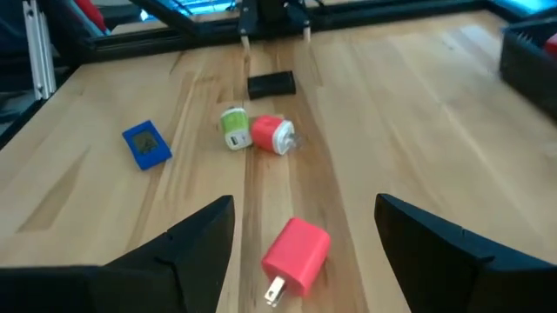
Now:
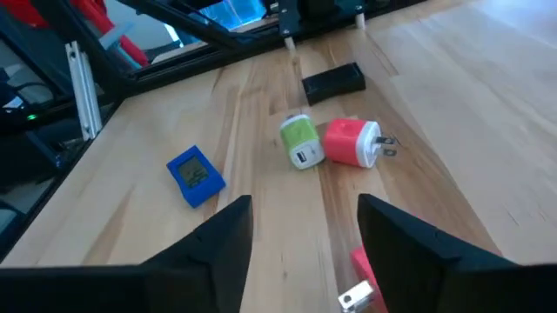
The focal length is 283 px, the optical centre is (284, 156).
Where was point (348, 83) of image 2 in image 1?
[282, 87]
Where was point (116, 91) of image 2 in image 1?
[72, 56]
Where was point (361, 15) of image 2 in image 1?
[308, 28]
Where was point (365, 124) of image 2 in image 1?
[281, 123]
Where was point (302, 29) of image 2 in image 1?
[257, 31]
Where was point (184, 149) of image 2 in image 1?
[139, 121]
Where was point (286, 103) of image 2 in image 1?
[232, 95]
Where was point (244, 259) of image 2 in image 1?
on the gripper
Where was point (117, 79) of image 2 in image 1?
[75, 44]
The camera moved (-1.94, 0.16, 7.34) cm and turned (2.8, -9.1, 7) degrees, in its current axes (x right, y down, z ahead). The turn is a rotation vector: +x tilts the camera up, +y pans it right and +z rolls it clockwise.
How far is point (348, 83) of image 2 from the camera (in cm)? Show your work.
In image 1: (282, 87)
Lens distortion: small
Corrected for the turn = (282, 87) rotated by (-2.8, 9.1, -7) degrees = (319, 99)
Disparity in x = 319 − 348 = -29 px
Pixels from centre = 319 − 284 = 35 px
Depth = (focal length × move right − pixels from centre × move ahead) ÷ disparity = (283 × (-1.94) − 35 × 7.34) ÷ (-29) = (-549.02 − 256.9) ÷ (-29) = -805.92 ÷ (-29) = 27.8 cm
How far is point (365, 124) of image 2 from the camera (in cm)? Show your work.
In image 1: (281, 123)
Lens distortion: small
Corrected for the turn = (281, 123) rotated by (-2.8, 9.1, -7) degrees = (323, 135)
Disparity in x = 323 − 365 = -42 px
Pixels from centre = 323 − 284 = 39 px
Depth = (focal length × move right − pixels from centre × move ahead) ÷ disparity = (283 × (-1.94) − 39 × 7.34) ÷ (-42) = (-549.02 − 286.26) ÷ (-42) = -835.28 ÷ (-42) = 19.9 cm
